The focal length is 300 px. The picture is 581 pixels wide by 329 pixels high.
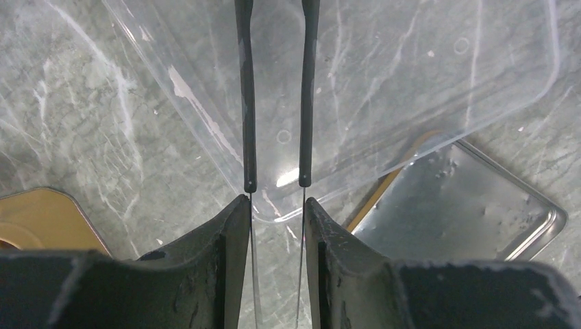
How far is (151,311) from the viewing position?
0.050 m

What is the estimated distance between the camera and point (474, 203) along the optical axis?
0.269 m

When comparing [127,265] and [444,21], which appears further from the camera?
[444,21]

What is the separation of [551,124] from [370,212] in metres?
0.166

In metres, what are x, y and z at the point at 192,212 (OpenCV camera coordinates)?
(-0.081, 0.038, 0.246)

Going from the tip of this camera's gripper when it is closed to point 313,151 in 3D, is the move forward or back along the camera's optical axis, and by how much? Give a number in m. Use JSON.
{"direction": "forward", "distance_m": 0.084}

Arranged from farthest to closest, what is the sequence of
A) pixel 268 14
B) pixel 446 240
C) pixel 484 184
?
1. pixel 446 240
2. pixel 484 184
3. pixel 268 14

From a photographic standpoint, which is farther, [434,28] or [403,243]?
[403,243]

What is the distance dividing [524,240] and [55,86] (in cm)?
42.6

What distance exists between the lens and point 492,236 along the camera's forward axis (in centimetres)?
28.8

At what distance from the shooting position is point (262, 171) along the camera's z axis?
23.7cm

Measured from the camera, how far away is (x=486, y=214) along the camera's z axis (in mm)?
275

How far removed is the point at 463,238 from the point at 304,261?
0.156 meters

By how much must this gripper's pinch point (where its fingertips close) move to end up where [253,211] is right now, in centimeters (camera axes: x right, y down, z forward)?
(-2.4, 2.1, 10.2)

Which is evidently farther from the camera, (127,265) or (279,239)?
(279,239)

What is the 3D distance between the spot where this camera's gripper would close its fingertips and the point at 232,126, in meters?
0.092

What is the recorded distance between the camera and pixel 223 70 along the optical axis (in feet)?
0.665

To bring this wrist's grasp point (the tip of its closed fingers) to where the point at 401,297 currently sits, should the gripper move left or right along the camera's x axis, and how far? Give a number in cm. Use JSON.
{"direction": "right", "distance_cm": 1.8}

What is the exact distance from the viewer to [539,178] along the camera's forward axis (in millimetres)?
265

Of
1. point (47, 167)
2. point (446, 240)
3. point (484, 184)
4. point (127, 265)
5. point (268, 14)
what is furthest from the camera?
point (446, 240)

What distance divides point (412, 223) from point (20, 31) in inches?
12.74

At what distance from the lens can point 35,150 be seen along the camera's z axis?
21.2 cm

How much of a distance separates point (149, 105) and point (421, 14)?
19.8 centimetres

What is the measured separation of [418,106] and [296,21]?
111mm

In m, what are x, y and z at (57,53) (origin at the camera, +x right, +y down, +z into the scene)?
(-0.150, -0.072, 0.188)

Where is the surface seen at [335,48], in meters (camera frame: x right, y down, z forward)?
(0.031, -0.081, 0.203)

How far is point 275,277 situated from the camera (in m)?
0.285
